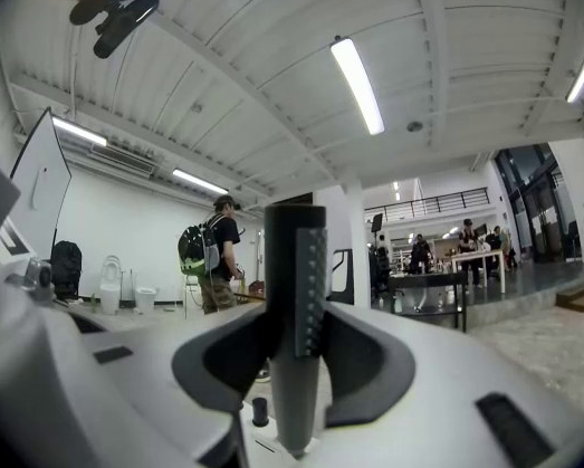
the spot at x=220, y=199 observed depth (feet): 5.5
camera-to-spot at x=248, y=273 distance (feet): 16.5
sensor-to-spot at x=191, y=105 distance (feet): 5.2
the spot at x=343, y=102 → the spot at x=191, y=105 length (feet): 6.3
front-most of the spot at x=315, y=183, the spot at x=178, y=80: spot at x=178, y=80
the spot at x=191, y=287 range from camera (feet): 11.4
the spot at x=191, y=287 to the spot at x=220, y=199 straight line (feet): 9.4
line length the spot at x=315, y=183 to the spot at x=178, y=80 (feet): 9.3
